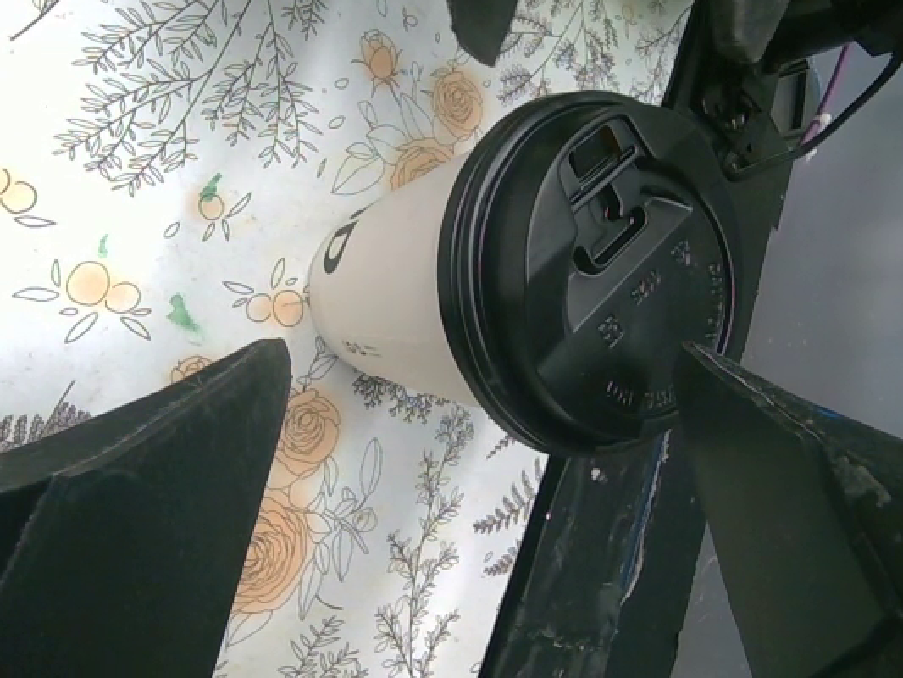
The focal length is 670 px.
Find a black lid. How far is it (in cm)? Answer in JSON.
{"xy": [587, 255], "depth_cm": 14.6}
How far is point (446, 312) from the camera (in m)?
0.14
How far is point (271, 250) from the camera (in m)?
0.23
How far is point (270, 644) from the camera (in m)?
0.22
